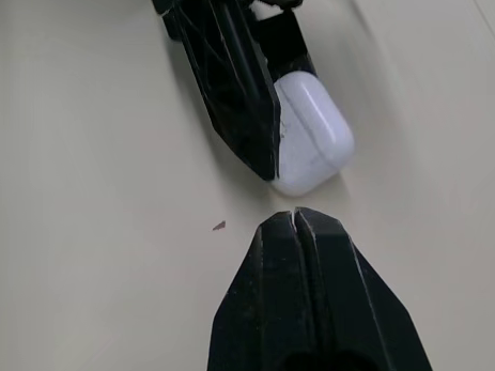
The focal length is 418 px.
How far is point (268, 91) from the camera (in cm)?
17.1
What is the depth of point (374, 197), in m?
0.21
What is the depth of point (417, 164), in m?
0.23
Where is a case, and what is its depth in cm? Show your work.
Position in the image: (309, 133)
Opposite edges: (312, 189), (315, 76)
Apparent span = sqrt((315 - 312)^2 + (189 - 76)^2) = 113 px
Actual span ≈ 5.2 cm
Depth = focal length * actual span / apparent span = 418 * 5.2 / 113 = 19.2 cm
